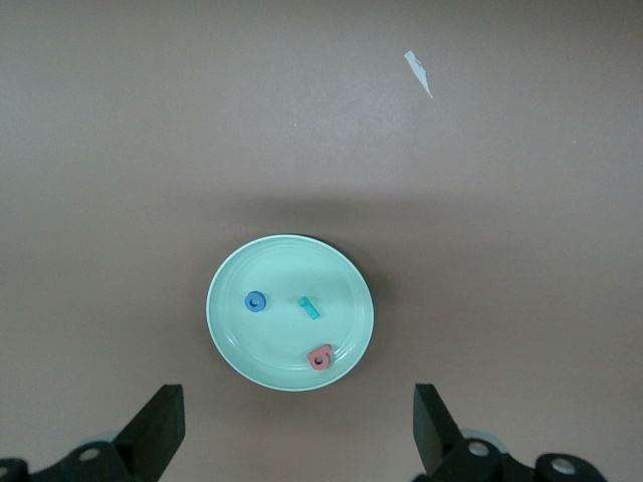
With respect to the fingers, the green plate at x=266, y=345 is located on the left.
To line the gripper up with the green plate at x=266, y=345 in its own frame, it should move 0.063 m left and 0.093 m down.
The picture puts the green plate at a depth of 0.491 m.
